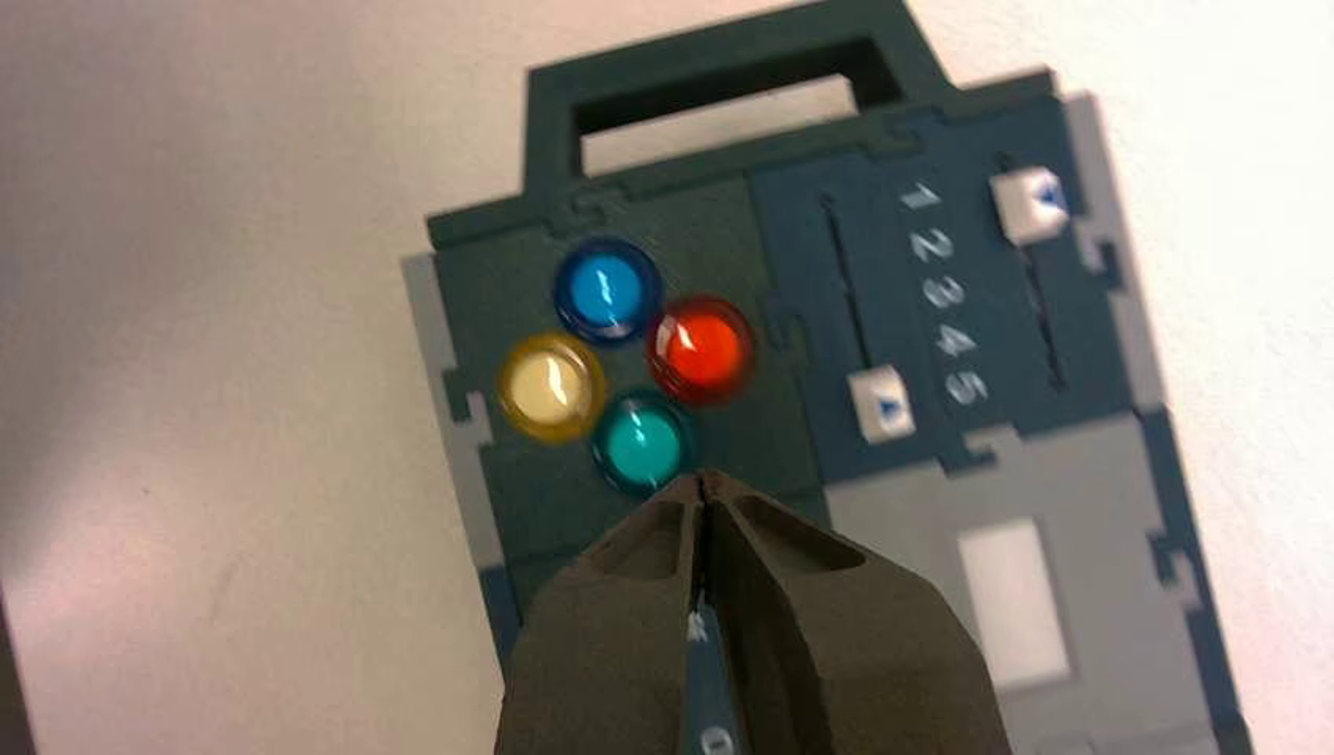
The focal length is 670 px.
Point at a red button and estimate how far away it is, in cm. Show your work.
Position in the image: (700, 349)
Opposite edges: (700, 296), (700, 405)
Span in pixels = 405 - 296 = 109 px
Physical span ≈ 3.3 cm
Depth = focal length * physical span / span in pixels = 670 * 3.3 / 109 = 20.3 cm
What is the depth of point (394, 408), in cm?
29.7
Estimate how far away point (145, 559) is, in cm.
29.9
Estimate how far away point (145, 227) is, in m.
0.299
